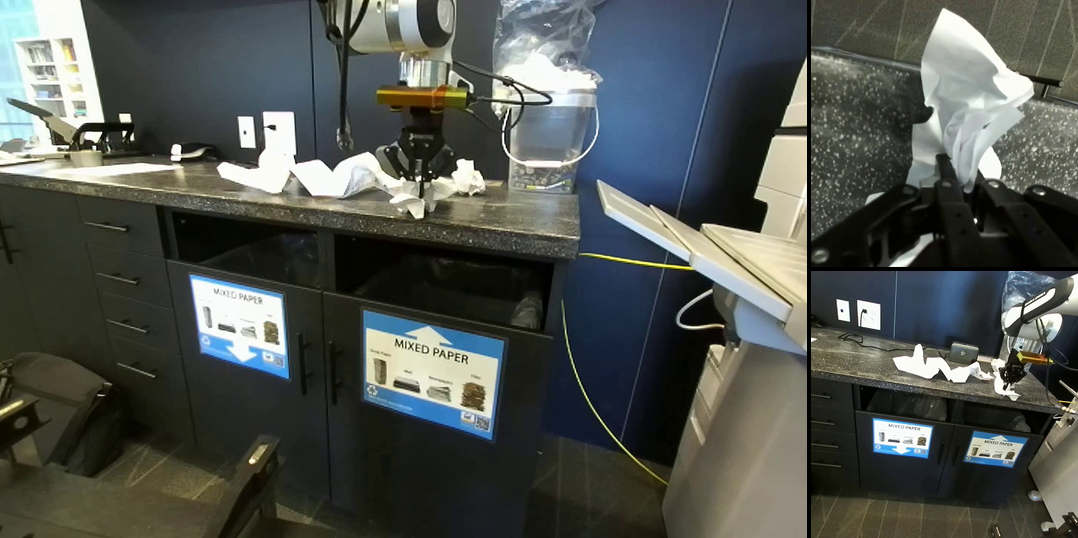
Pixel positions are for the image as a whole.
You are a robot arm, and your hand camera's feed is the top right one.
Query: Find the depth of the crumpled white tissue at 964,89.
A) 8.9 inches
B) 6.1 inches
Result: B
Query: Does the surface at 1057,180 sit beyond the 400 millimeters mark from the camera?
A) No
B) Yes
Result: A
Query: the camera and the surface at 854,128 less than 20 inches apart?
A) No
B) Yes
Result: B
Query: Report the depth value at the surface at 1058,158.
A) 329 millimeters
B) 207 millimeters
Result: B
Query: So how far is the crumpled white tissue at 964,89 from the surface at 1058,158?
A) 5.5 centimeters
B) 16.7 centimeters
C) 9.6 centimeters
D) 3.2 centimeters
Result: C
